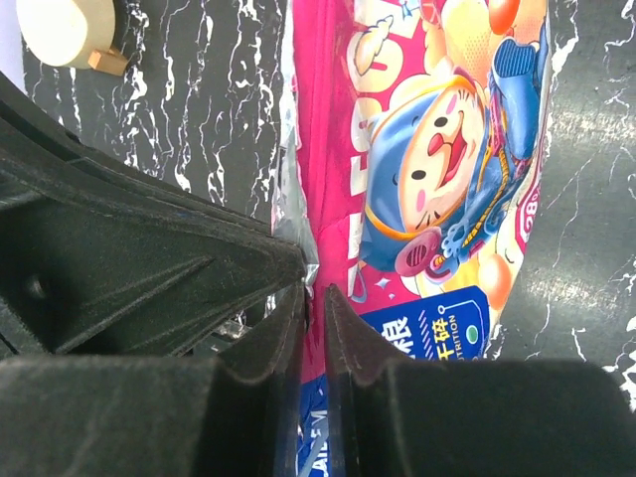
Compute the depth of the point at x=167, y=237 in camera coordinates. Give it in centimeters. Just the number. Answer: 11.0
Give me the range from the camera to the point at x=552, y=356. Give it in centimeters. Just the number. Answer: 38.2
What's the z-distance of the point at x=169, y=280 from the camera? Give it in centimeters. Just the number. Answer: 11.5
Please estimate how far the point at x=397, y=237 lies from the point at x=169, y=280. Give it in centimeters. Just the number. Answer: 11.6
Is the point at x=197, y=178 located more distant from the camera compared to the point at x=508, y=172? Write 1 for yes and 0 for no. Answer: 1
